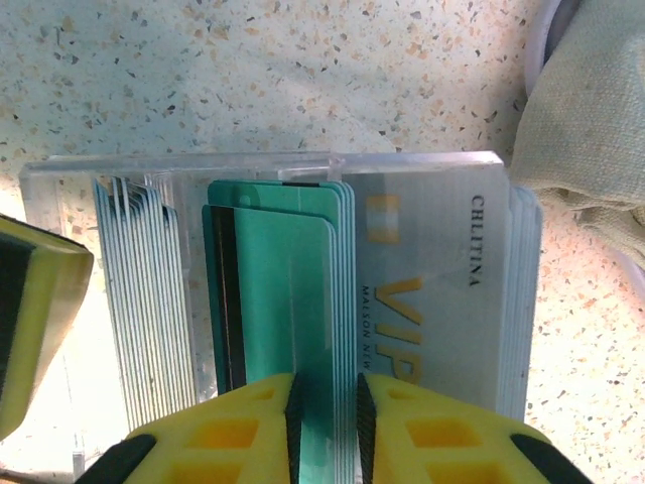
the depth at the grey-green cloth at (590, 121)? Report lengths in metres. 0.106 m
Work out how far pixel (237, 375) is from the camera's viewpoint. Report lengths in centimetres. 10.9 cm
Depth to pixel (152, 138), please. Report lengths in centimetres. 12.8 cm
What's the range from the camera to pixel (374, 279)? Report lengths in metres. 0.092 m
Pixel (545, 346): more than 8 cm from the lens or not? Yes
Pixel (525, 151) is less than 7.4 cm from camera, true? No
